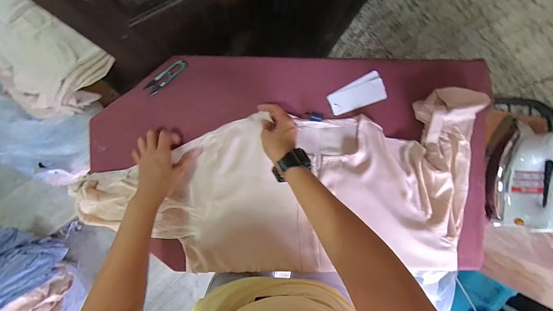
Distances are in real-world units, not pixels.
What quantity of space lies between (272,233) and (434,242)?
35.5 cm

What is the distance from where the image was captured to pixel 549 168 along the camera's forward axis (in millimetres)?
483

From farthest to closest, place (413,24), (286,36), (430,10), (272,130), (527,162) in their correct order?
(286,36) > (413,24) > (430,10) > (527,162) > (272,130)

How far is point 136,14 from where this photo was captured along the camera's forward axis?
0.355 m

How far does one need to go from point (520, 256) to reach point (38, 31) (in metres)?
1.613

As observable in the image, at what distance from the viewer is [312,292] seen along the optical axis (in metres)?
0.444

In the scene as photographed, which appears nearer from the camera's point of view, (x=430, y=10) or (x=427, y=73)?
(x=427, y=73)

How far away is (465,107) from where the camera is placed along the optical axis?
1.565 ft

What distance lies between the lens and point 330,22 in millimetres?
968

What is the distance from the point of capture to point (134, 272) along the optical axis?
1.189 feet

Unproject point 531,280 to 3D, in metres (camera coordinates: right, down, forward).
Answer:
(0.782, 0.384, 0.728)

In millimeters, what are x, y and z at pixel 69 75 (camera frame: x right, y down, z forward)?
(-649, -250, 745)

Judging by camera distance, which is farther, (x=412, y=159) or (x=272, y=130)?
(x=412, y=159)

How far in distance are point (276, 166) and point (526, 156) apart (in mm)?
525

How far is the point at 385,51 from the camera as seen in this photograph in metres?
0.883

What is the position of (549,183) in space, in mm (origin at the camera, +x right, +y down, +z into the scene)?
(541, 56, 471)

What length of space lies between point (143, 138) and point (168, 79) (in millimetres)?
135

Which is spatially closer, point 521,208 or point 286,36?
point 521,208

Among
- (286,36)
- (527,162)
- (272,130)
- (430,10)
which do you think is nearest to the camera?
(272,130)

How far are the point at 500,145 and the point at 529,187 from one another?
10.1 centimetres

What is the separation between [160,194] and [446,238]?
0.591 metres

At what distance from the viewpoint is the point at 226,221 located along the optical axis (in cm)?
50.2

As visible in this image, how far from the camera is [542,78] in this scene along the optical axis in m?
0.532
